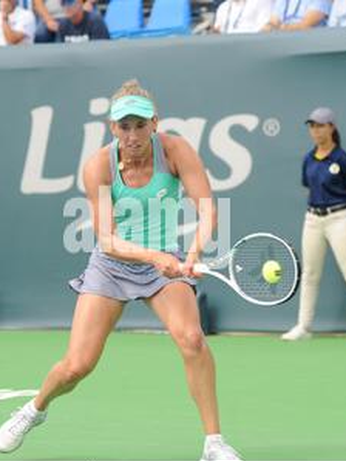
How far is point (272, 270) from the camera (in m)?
6.54
